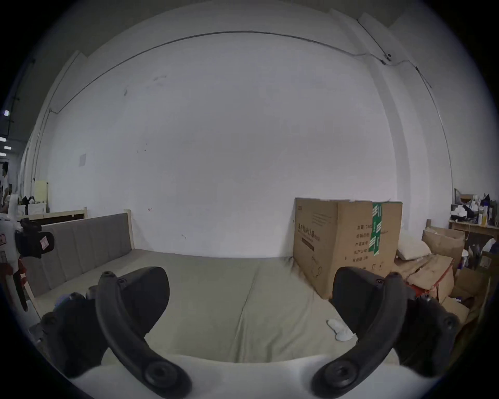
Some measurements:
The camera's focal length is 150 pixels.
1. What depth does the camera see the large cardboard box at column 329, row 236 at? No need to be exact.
Around 618 mm
